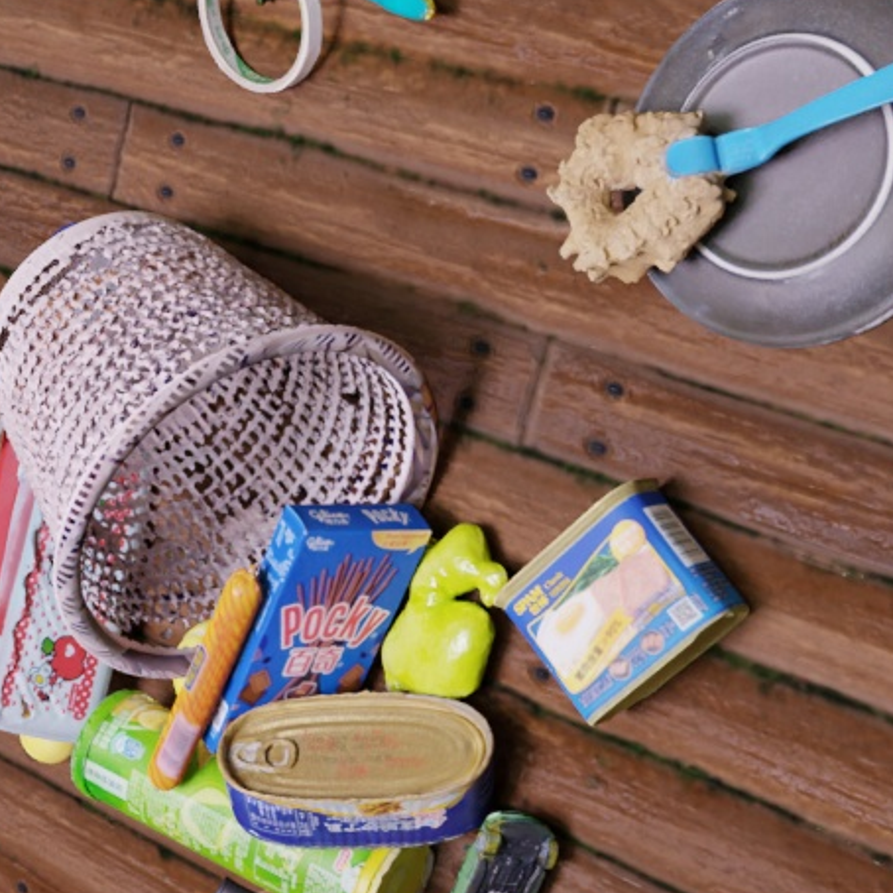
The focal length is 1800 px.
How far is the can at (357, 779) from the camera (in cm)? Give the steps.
Opposite edges: (219, 765), (493, 765)
Actual span: about 14.8 cm
Apparent span = 493 - 219 = 274 px
Depth = focal length * actual span / apparent span = 1800 * 14.8 / 274 = 97.2 cm
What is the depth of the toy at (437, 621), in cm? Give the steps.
Opposite edges: (473, 523), (417, 694)
Actual span: about 9.9 cm
Apparent span = sqrt((473 - 417)^2 + (694 - 523)^2) = 180 px
Depth = focal length * actual span / apparent span = 1800 * 9.9 / 180 = 99.0 cm
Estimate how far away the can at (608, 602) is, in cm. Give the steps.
Opposite edges: (541, 662), (699, 542)
Actual span: about 10.0 cm
Apparent span = sqrt((699 - 541)^2 + (662 - 542)^2) = 198 px
Depth = focal length * actual span / apparent span = 1800 * 10.0 / 198 = 90.9 cm
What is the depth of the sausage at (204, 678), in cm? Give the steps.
Opposite edges: (248, 568), (154, 786)
Actual span: about 12.9 cm
Apparent span = sqrt((248 - 154)^2 + (786 - 568)^2) = 237 px
Depth = focal length * actual span / apparent span = 1800 * 12.9 / 237 = 98.0 cm
